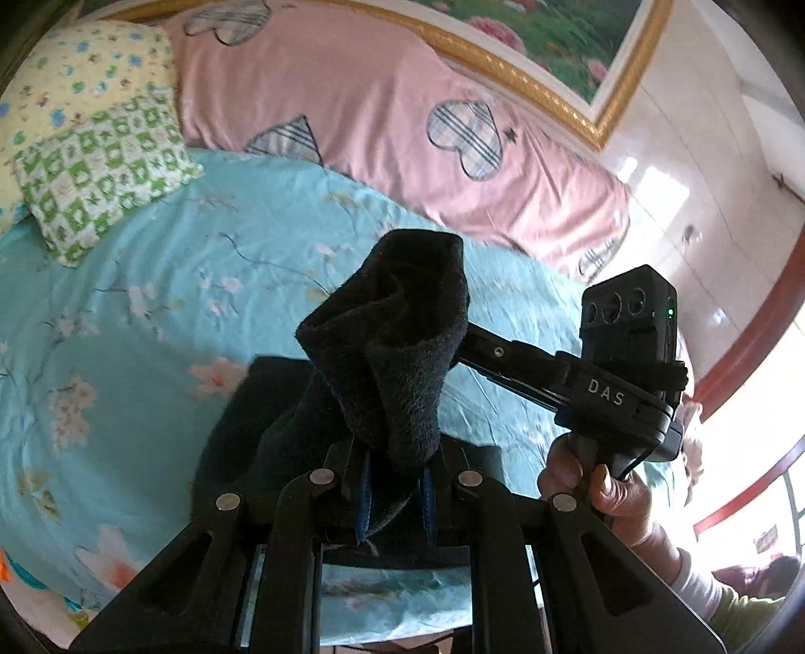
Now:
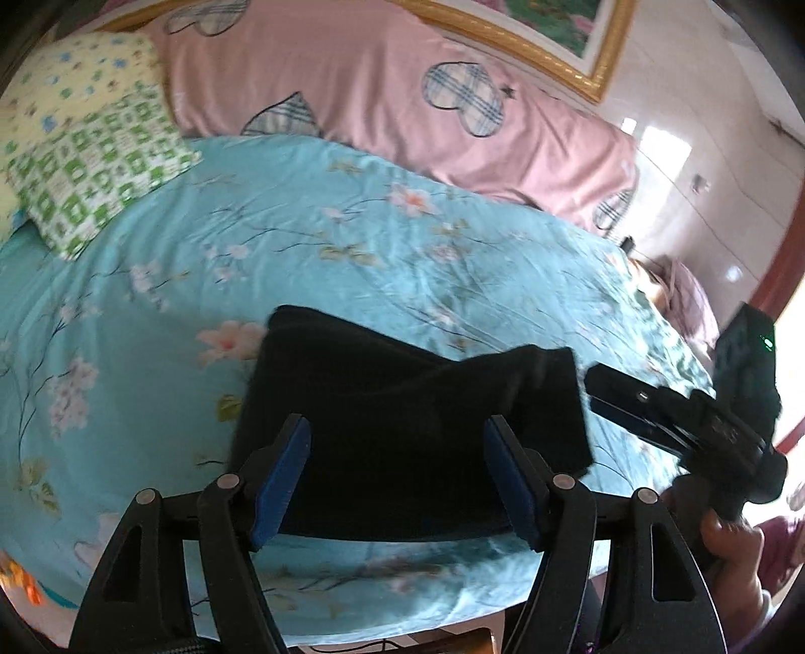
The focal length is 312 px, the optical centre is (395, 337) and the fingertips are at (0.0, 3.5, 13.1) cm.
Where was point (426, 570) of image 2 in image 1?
[376, 592]
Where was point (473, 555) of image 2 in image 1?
[417, 584]
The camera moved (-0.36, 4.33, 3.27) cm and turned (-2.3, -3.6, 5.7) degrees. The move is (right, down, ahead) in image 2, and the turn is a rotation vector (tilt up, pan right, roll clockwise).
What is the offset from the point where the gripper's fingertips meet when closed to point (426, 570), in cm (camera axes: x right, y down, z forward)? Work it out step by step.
In image 1: (376, 592)
Lens distortion: too large to triangulate
Depth by eye ≈ 16.8 cm
Right of the camera ≈ 2.1 cm
Down from the camera ≈ 15.8 cm
Offset = (right, down, depth) - fingertips = (2.1, 15.8, 16.8) - (0.0, 3.5, 13.1) = (2.1, 12.3, 3.7) cm
Would the fingertips close on that exact spot? no
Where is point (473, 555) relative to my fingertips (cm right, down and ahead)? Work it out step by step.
In image 1: (417, 584)
Lens distortion: too large to triangulate
Depth by eye ≈ 18.2 cm
Right of the camera ≈ 5.7 cm
Down from the camera ≈ 15.9 cm
Offset = (right, down, depth) - fingertips = (5.7, 15.9, 18.2) - (0.0, 3.5, 13.1) = (5.7, 12.4, 5.1) cm
Would the fingertips close on that exact spot? no
